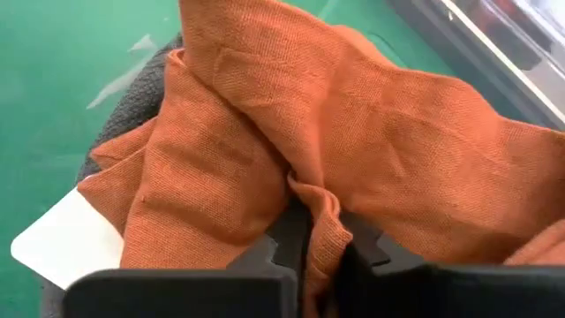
- Say whether the arm needs to shift left or right to align with the rust-orange towel at x=371, y=132.
- Right
- Shift the hand to face the dark grey towel at x=132, y=106: how much over and up or down? Roughly is fine.
- Left: 8 cm / up: 3 cm
- My camera shows the rust-orange towel at x=371, y=132; should I move up or down in this frame to point straight at it?
- Up
